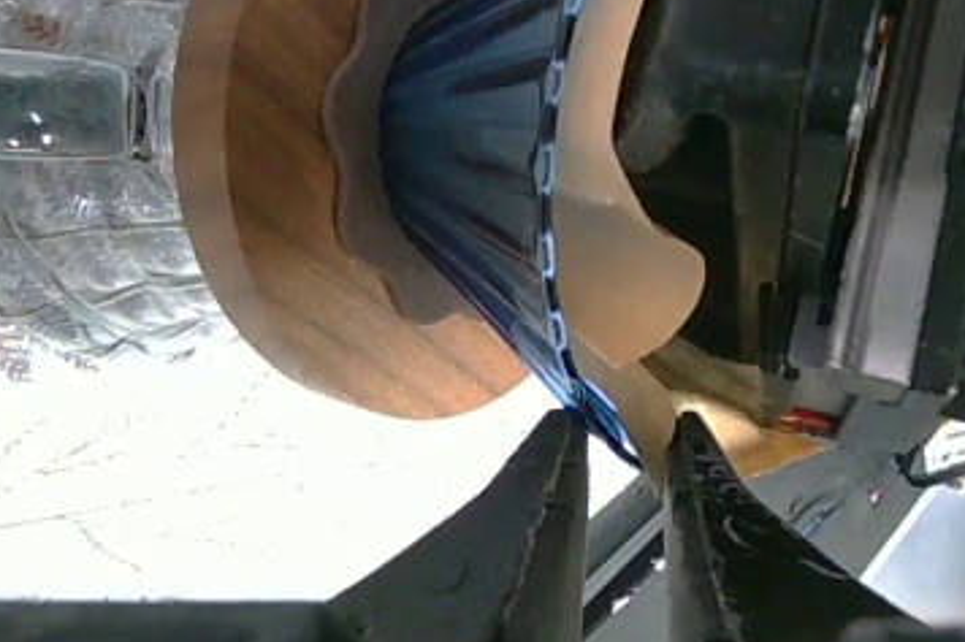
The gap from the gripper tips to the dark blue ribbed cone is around 5.2 cm.
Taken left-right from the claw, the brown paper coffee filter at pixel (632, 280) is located 0.2 cm right.
